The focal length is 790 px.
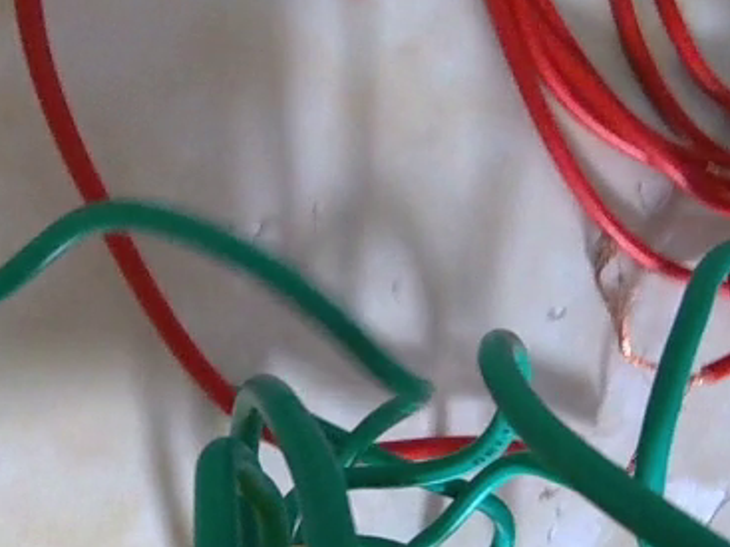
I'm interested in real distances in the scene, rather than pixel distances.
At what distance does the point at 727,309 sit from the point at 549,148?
0.048m

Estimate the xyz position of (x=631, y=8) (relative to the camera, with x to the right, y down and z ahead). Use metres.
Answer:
(0.047, -0.047, 0.149)

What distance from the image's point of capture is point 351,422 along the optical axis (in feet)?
0.386

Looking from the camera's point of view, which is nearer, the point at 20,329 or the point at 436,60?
the point at 20,329

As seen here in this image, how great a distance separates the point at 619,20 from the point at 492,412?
75mm

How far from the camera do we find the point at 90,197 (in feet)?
0.338

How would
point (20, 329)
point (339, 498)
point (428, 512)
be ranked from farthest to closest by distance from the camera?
point (428, 512) → point (20, 329) → point (339, 498)

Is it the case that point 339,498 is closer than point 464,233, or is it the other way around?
point 339,498

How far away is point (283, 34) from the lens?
11.9 centimetres

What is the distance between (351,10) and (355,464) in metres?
0.070

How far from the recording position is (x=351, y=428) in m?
0.118

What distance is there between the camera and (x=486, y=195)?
13.3cm

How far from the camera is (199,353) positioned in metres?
0.107

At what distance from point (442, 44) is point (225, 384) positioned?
66mm

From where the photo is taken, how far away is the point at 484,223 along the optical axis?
5.22 inches

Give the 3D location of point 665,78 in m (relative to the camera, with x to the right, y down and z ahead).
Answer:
(0.055, -0.036, 0.155)

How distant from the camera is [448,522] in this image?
11.9 centimetres

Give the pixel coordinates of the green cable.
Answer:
[569,480]
